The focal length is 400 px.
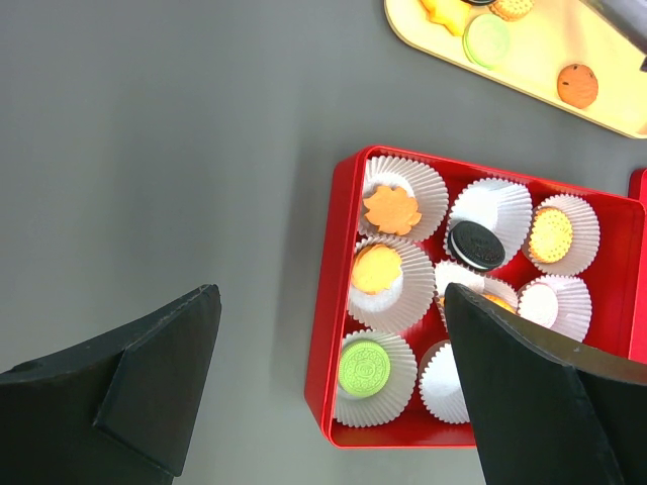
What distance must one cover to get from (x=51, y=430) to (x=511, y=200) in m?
0.335

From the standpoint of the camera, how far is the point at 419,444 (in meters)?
0.275

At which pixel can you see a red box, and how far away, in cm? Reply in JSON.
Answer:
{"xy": [344, 202], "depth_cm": 27.1}

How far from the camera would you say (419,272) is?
30.6 cm

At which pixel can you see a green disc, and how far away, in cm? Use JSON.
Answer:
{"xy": [364, 368], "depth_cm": 30.9}

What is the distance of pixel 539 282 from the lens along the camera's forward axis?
334mm

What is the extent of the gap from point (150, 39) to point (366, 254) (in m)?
0.213

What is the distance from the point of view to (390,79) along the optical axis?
0.317 meters

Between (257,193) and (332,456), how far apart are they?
218 millimetres

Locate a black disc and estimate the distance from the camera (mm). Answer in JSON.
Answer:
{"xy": [476, 246], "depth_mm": 314}

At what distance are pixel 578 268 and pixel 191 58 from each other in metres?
0.357

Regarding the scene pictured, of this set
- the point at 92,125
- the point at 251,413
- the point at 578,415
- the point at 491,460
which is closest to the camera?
the point at 578,415

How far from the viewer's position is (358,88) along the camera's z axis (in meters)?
0.310

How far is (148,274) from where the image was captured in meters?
0.275

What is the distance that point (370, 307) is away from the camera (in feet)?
1.018

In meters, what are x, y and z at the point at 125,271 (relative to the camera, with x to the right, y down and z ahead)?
(-0.140, 0.019, 0.271)

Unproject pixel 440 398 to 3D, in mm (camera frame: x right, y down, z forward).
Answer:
(88, 123, 310)

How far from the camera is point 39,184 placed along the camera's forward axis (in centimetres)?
25.5

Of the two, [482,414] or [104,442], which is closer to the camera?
[104,442]
